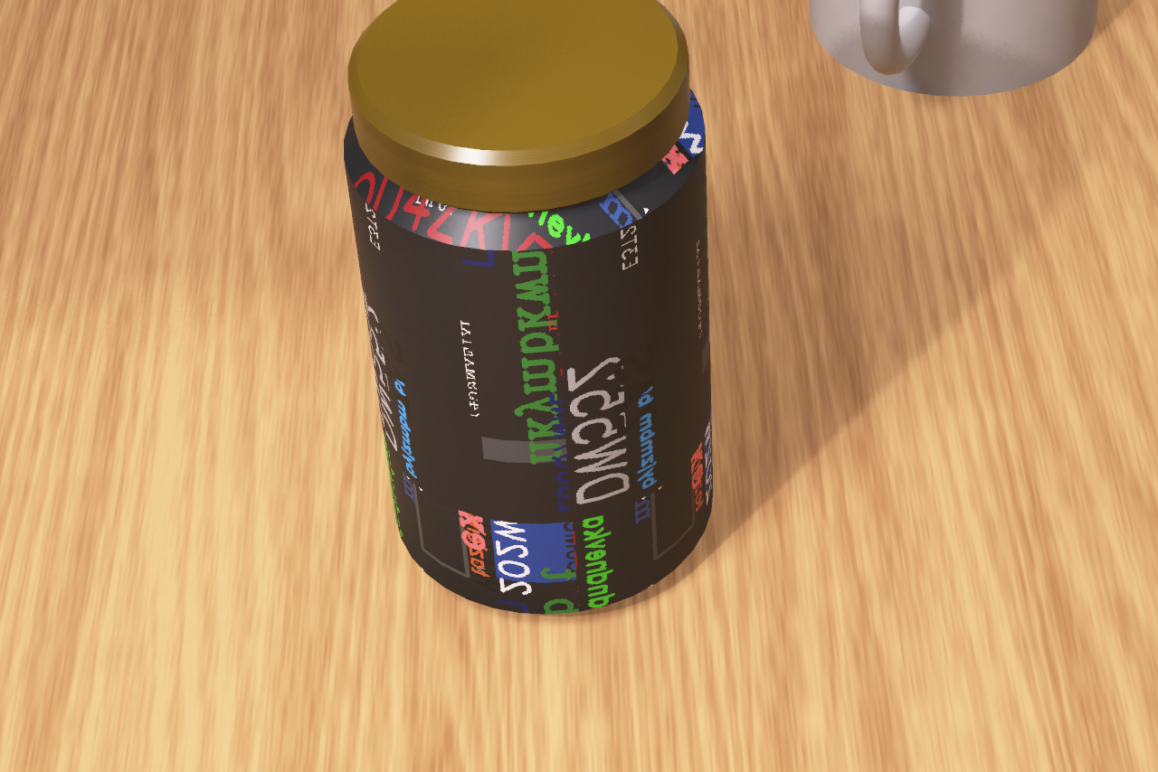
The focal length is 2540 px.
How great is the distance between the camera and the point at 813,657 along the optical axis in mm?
544

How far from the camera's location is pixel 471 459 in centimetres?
52.1

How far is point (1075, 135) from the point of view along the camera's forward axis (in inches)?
26.46

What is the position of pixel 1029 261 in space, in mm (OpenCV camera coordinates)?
(112, -31, 636)

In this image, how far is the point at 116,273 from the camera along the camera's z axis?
65.0 cm

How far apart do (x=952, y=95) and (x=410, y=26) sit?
230mm

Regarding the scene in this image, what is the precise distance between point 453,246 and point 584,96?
38 millimetres

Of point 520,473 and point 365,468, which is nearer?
point 520,473

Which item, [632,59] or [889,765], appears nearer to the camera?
[632,59]

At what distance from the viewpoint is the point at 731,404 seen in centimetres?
60.3

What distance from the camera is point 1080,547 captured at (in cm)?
56.4

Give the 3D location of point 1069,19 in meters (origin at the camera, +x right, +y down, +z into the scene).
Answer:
(0.132, -0.099, 0.683)

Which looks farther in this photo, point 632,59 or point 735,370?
point 735,370

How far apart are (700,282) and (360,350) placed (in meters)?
0.133

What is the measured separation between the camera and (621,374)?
50.7 centimetres

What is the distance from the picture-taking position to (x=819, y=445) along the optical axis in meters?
0.592

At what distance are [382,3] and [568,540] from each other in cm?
25.2

